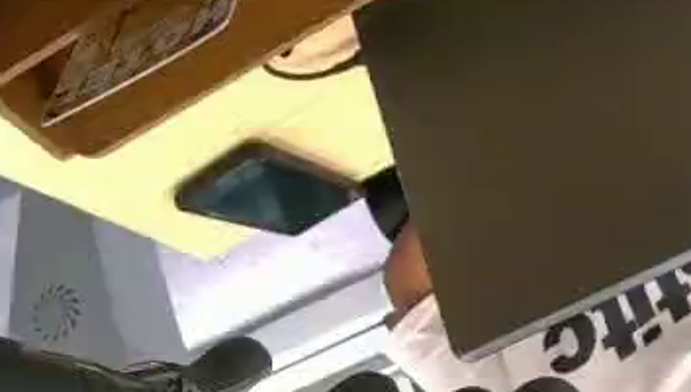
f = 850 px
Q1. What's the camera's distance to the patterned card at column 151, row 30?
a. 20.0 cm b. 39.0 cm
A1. a.

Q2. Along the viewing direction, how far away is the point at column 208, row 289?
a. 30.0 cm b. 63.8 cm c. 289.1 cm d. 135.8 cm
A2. c.

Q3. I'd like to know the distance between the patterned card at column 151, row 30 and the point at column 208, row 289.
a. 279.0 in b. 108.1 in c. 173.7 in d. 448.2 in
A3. b.

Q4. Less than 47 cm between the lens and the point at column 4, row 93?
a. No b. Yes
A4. b.

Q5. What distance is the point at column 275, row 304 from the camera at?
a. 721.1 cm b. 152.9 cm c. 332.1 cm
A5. c.

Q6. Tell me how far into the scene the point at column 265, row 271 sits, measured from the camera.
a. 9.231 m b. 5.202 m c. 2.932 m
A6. c.

